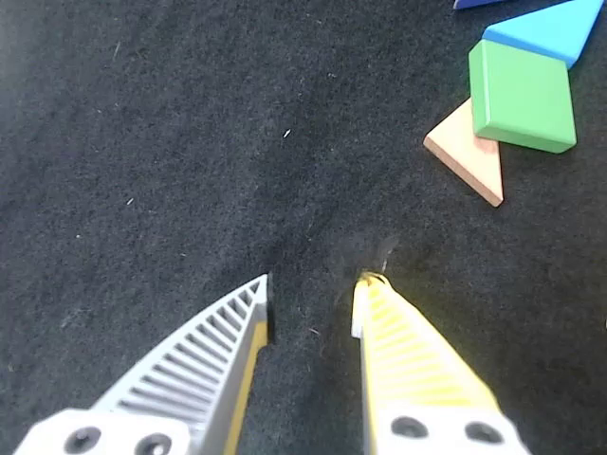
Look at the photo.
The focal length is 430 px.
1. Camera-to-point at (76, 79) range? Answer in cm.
18.4 cm
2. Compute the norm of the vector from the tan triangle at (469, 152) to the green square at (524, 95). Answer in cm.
2.5 cm
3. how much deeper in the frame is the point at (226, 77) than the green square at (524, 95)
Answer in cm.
3.1 cm
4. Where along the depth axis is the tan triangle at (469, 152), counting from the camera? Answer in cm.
14.8 cm
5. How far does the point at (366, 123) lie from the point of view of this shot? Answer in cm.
16.2 cm
